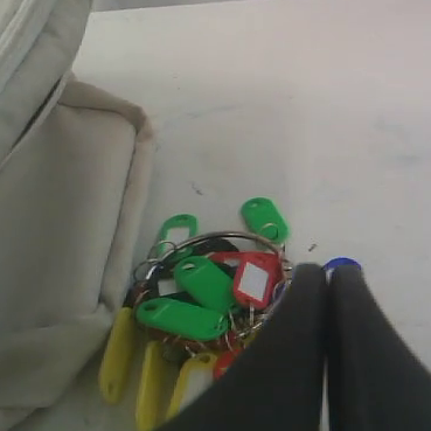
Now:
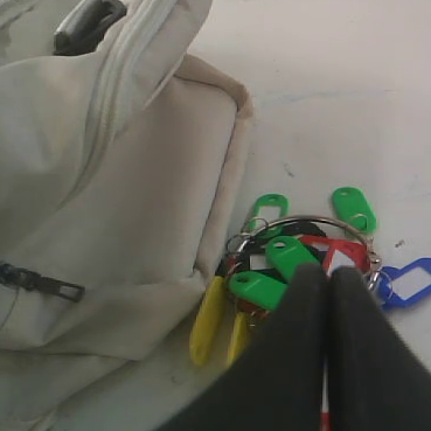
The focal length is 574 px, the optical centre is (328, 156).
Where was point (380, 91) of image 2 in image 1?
[283, 98]
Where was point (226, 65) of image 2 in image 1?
[123, 88]
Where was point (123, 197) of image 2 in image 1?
[12, 240]
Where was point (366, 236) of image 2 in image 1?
[278, 245]
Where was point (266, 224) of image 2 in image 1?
[175, 247]
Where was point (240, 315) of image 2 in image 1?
[150, 345]
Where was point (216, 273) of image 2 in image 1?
[124, 305]
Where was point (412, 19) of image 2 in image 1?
[310, 23]
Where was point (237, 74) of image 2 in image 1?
[136, 95]
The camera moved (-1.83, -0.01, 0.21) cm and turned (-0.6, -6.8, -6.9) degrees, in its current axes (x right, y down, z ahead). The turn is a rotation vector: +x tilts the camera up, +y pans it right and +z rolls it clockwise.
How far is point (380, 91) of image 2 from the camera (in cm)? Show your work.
In image 1: (283, 98)
Lens distortion: small
With the camera's turn undone = (283, 98) rotated by (0.6, 6.8, 6.9) degrees = (359, 91)
Parallax in x = 359 - 380 = -21 px
Pixels from centre = 359 - 328 = 31 px
Depth = (focal length * move right - pixels from centre * move ahead) / parallax = (574 * (-1.83) - 31 * 0.21) / (-21) = (-1050.42 - 6.51) / (-21) = -1056.93 / (-21) = 50.3 cm
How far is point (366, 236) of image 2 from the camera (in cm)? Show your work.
In image 1: (278, 245)
Lens distortion: small
With the camera's turn undone = (278, 245) rotated by (0.6, 6.8, 6.9) degrees = (336, 236)
Parallax in x = 336 - 366 = -30 px
Pixels from centre = 336 - 328 = 8 px
Depth = (focal length * move right - pixels from centre * move ahead) / parallax = (574 * (-1.83) - 8 * 0.21) / (-30) = (-1050.42 - 1.68) / (-30) = -1052.1 / (-30) = 35.1 cm
